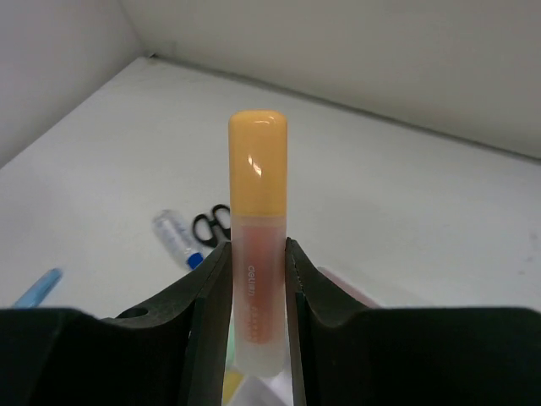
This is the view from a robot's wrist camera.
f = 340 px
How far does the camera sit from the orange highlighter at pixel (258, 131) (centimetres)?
12.7
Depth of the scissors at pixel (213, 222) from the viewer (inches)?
18.6
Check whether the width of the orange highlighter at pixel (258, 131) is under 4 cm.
Yes.
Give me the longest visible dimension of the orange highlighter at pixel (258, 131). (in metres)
0.113
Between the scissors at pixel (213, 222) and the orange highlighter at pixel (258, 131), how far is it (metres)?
0.359
